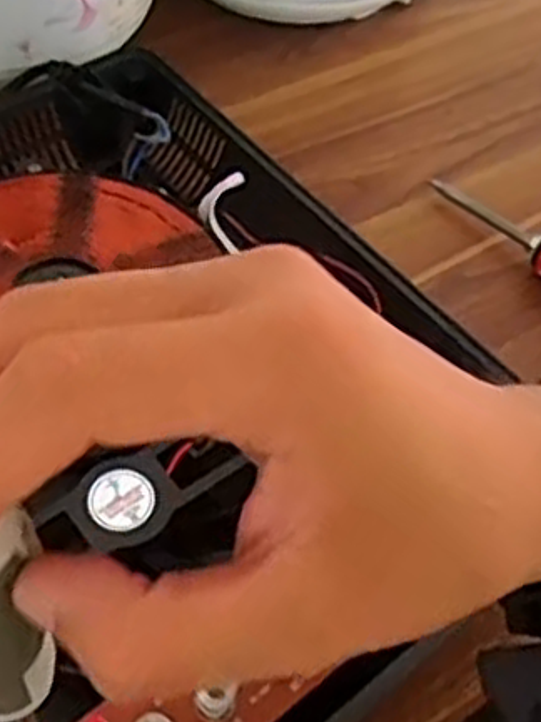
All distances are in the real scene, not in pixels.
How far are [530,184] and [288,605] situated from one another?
456 mm

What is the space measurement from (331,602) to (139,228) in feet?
1.031

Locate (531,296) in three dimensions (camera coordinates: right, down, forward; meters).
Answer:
(0.138, -0.034, 0.539)

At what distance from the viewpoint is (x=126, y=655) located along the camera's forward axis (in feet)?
0.602

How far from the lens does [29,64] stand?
1.838 ft

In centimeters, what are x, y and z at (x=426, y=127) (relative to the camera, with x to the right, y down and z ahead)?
(9.7, -14.3, 61.5)

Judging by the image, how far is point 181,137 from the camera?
542mm

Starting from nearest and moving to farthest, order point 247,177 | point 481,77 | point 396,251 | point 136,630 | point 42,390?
point 42,390 < point 136,630 < point 247,177 < point 396,251 < point 481,77

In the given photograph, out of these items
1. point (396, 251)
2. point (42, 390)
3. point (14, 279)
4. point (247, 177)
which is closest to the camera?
point (42, 390)

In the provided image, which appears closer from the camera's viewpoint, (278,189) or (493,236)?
(278,189)

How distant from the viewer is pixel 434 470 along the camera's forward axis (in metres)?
0.195

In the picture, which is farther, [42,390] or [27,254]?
[27,254]

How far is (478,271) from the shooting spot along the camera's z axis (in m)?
0.546

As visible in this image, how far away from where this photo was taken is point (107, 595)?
7.33 inches

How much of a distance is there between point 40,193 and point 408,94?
0.853 ft

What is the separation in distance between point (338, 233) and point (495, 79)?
0.761 ft

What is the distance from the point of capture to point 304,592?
0.191 meters

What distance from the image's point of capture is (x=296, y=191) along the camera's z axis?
0.493m

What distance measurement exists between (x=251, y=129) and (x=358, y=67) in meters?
0.095

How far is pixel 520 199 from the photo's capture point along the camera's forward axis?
0.588 metres

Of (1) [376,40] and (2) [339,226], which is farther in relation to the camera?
(1) [376,40]

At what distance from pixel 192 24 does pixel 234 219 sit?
209mm

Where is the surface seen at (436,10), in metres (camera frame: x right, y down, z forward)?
(0.116, -0.243, 0.684)
